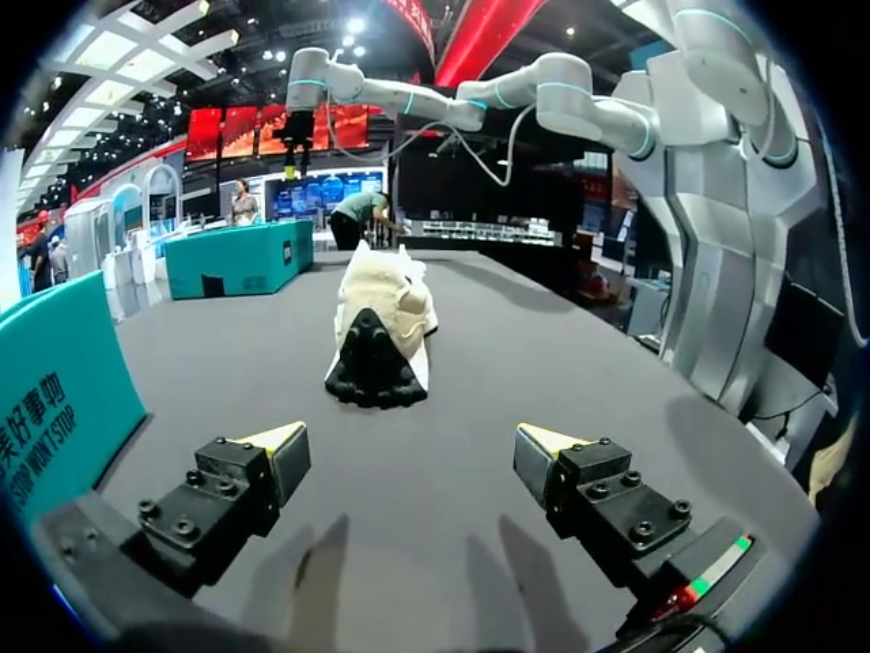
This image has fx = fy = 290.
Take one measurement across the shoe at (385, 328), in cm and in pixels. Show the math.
Physical size ≈ 12.3 cm
Opposite edges: (373, 406), (397, 255)
Apparent size = sqrt((397 - 373)^2 + (406 - 255)^2) = 153 px
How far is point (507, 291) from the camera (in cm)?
58.9
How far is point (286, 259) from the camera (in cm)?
59.3
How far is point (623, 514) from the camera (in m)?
0.044
